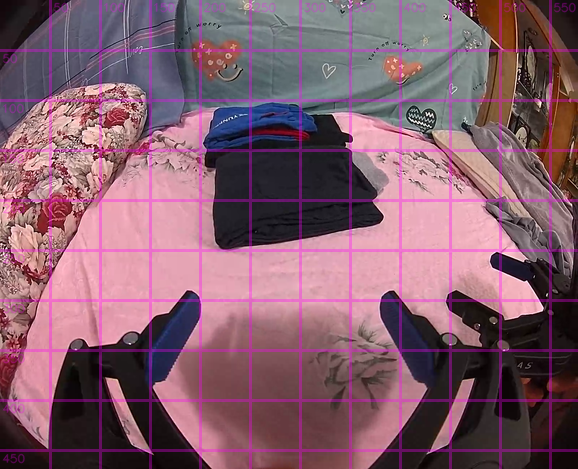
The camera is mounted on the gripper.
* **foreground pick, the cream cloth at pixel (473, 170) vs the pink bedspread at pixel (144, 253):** The pink bedspread.
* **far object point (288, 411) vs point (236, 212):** Point (236, 212).
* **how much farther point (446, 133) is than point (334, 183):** 29.8 cm.
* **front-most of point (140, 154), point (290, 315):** Point (290, 315).
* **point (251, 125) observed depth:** 39.5 cm.
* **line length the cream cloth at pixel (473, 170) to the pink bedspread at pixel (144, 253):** 84.2 cm.
